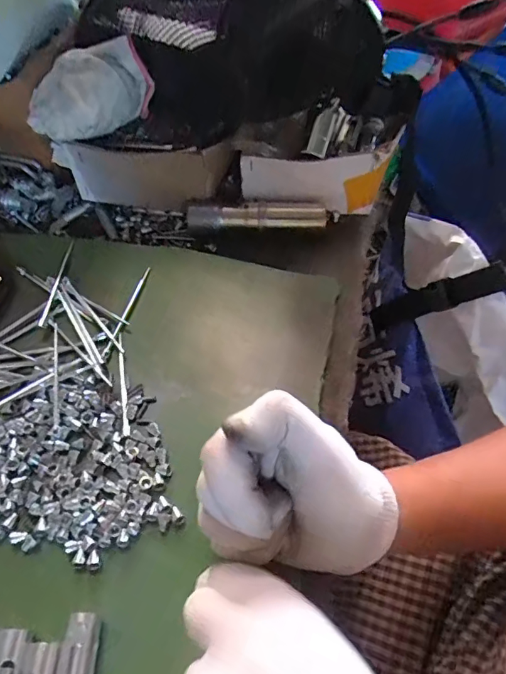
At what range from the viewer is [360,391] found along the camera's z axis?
24.64 inches

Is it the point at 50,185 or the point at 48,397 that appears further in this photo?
the point at 50,185

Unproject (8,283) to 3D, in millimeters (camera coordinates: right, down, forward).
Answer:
(-204, -44, 391)

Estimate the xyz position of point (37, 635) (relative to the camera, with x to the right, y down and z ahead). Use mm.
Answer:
(-118, 163, 256)

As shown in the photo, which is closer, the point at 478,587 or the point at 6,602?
the point at 6,602

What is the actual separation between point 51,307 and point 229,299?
0.143 meters

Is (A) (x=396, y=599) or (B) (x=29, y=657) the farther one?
(A) (x=396, y=599)

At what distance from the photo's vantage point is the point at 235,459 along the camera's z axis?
21.5cm

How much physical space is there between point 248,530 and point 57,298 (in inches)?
10.11

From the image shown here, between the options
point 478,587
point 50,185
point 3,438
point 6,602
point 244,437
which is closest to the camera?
point 244,437

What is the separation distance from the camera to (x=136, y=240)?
424 mm

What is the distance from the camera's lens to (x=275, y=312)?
378mm

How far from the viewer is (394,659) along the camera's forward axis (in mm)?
340

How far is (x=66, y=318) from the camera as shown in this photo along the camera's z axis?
37.0 centimetres

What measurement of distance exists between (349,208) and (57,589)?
0.371 m

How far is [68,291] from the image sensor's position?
38.2 cm

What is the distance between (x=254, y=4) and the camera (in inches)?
15.73

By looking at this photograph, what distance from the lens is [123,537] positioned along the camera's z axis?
0.914ft

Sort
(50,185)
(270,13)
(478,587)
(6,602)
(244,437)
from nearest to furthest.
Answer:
(244,437), (6,602), (478,587), (270,13), (50,185)

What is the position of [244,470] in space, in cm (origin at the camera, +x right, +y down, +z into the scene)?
(-0.4, 6.1, 21.4)

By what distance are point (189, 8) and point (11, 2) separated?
146 mm

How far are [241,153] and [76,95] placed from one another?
0.137 m

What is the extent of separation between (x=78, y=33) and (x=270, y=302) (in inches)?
12.10
